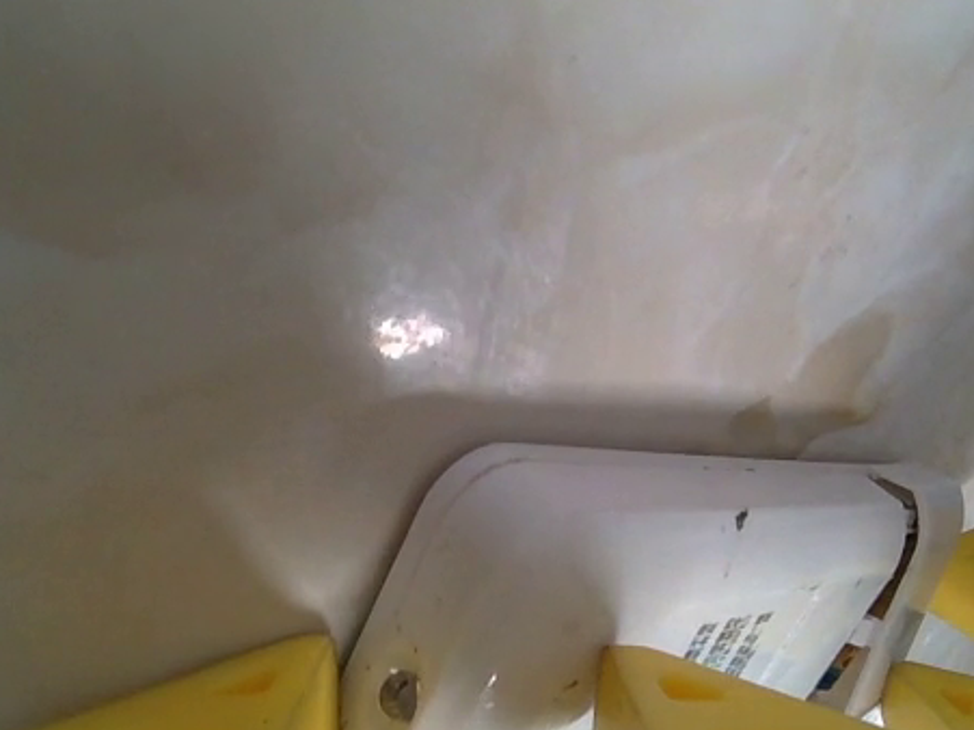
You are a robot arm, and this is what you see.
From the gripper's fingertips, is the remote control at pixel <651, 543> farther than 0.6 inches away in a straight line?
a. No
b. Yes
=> b. Yes
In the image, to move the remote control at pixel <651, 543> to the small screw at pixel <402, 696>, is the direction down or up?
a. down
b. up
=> a. down
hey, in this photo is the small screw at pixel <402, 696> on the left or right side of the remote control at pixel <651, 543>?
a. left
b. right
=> a. left
